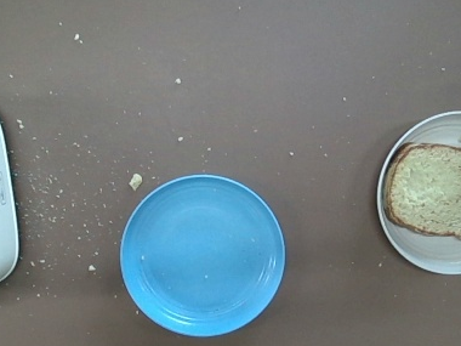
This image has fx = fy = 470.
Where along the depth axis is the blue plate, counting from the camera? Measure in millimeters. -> 586mm
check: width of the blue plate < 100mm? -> no
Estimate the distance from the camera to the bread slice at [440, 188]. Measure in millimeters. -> 565mm
